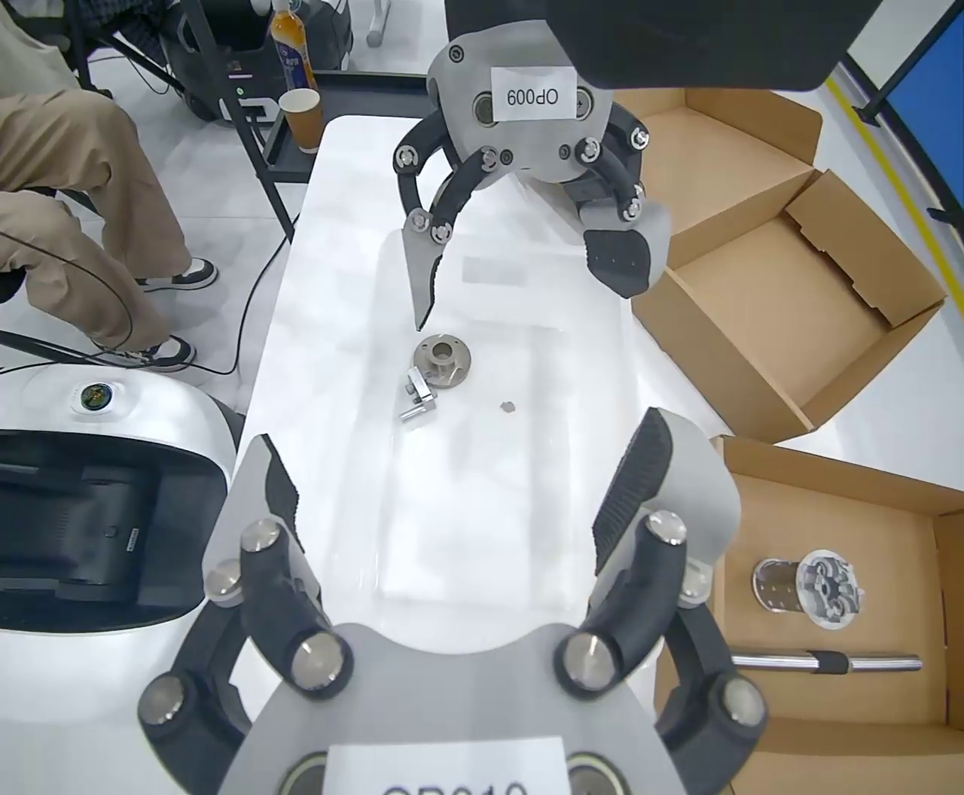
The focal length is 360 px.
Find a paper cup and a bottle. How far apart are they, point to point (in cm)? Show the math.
Paper cup: pixel (299, 103), depth ≈ 69.2 cm
Bottle: pixel (286, 25), depth ≈ 65.6 cm
Gap in the image plane ≈ 15.1 cm
Depth gap = 69.2 - 65.6 = 3.6 cm
Straight-line distance = √(gap in the image plane² + depth gap²) = √(15.1² + 3.6²) = 15.5 cm
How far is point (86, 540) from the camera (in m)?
0.534
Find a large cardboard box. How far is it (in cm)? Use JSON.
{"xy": [788, 293], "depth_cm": 40.6}
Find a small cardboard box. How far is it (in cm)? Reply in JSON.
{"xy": [838, 713], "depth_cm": 25.4}
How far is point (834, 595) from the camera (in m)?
0.241
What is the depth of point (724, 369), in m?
0.318
